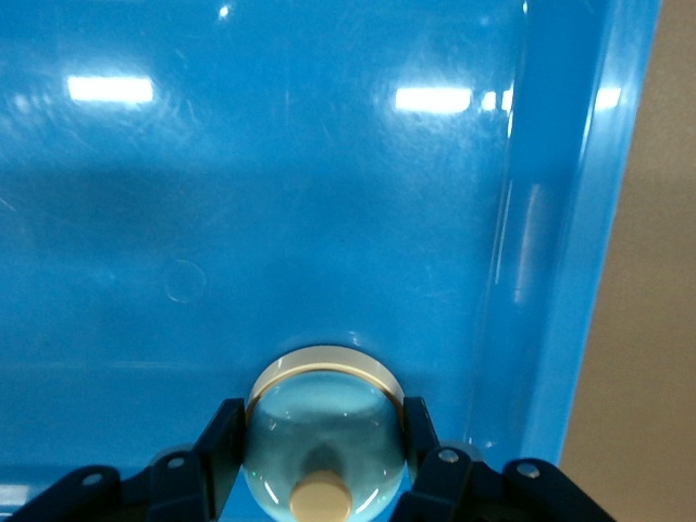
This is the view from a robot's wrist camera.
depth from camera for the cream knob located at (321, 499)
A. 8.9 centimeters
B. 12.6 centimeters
B

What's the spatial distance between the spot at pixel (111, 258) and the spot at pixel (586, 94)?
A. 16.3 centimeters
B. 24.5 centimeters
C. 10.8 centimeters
A

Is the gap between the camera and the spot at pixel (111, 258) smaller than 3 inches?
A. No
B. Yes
A

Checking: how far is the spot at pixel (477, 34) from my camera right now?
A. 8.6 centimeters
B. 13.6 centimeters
B

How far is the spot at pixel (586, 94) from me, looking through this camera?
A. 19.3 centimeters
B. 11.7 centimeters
B

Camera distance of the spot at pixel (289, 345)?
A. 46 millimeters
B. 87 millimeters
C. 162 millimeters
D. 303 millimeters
C

